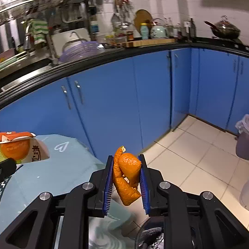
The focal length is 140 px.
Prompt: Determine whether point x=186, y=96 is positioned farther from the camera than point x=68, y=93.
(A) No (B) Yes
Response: B

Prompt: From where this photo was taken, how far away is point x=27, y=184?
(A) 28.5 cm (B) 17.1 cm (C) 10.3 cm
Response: A

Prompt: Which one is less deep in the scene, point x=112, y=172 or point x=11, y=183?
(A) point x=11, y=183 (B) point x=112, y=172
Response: B

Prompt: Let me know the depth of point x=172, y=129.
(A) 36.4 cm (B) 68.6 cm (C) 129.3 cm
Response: C

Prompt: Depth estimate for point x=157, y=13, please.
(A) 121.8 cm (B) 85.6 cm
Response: A

